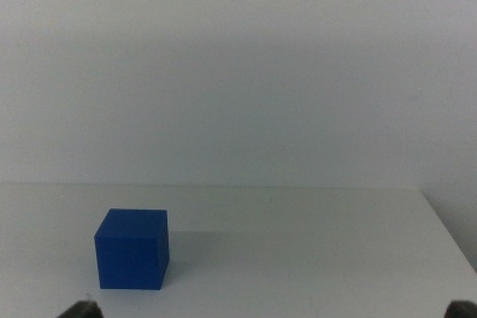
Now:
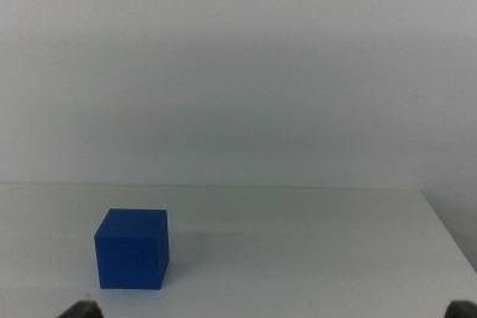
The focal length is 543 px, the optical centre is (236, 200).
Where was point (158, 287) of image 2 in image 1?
[158, 287]
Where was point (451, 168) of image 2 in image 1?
[451, 168]
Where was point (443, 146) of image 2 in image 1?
[444, 146]
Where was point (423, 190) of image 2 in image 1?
[423, 191]
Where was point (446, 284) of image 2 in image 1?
[446, 285]
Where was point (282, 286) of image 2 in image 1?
[282, 286]
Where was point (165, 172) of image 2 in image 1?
[165, 172]
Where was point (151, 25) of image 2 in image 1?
[151, 25]
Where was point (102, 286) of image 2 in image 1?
[102, 286]
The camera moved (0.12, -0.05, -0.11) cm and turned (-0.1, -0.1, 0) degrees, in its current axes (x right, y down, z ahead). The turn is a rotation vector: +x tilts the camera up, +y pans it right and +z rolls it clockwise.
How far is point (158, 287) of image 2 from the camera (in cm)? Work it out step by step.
In image 1: (158, 287)
Lens distortion: small
Corrected for the turn = (158, 287) rotated by (0.1, 0.1, 0) degrees = (159, 286)
Shift in x = 159 − 158 = 1 px, too small to triangulate
Depth ≈ 46.1 cm
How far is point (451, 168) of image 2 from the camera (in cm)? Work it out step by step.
In image 1: (451, 168)
Lens distortion: small
Corrected for the turn = (451, 168) rotated by (0.1, 0.1, 0) degrees = (452, 167)
Shift in x = 452 − 451 = 1 px, too small to triangulate
Depth ≈ 64.4 cm
